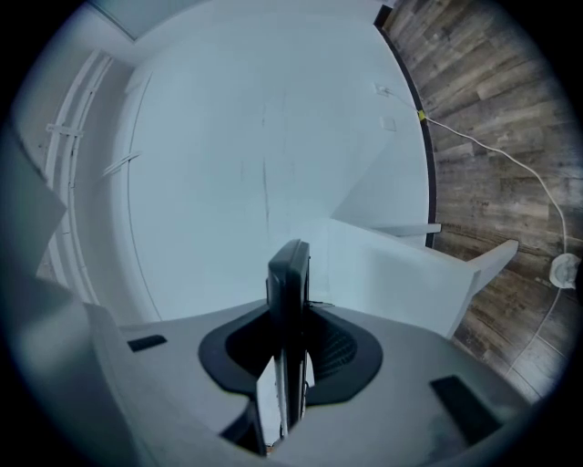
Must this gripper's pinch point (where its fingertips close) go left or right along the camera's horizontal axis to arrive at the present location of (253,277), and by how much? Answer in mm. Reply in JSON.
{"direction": "left", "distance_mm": 211}

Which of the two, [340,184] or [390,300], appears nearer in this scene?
[390,300]

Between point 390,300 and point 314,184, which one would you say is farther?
point 314,184

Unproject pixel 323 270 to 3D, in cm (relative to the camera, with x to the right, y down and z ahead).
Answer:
(17.9, 22.1, 73.4)

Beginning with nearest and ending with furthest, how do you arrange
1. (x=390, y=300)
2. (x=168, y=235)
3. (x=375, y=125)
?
(x=390, y=300), (x=375, y=125), (x=168, y=235)

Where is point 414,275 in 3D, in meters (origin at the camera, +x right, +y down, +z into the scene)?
(0.198, 0.073, 0.172)

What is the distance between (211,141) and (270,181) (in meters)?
0.42

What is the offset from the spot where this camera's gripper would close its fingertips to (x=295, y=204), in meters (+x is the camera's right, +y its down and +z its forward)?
(0.028, -0.183, 0.574)

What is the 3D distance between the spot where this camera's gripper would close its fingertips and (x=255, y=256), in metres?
0.66

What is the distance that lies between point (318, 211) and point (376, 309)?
1.658ft

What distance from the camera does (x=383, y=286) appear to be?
0.26m

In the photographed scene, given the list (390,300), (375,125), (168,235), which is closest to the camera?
(390,300)

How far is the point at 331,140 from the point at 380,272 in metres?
0.66

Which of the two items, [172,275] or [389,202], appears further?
[172,275]

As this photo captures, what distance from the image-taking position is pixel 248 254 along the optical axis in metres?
0.73

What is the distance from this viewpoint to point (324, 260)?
725mm

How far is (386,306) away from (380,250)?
0.406 feet

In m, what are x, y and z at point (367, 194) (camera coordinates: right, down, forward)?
(0.403, -0.190, 0.661)

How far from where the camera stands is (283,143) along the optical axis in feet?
2.07

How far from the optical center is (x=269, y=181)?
0.66 metres

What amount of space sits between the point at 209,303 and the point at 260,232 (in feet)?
2.09

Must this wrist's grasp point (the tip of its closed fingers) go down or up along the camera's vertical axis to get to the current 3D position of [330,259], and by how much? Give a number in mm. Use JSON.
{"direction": "down", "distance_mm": 99}

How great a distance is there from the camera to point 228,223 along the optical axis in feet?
2.31

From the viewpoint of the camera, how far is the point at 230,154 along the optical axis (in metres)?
0.64

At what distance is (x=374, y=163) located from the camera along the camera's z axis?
631 mm

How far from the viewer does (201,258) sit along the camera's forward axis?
73.9 centimetres

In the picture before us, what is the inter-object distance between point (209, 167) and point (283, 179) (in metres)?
0.42
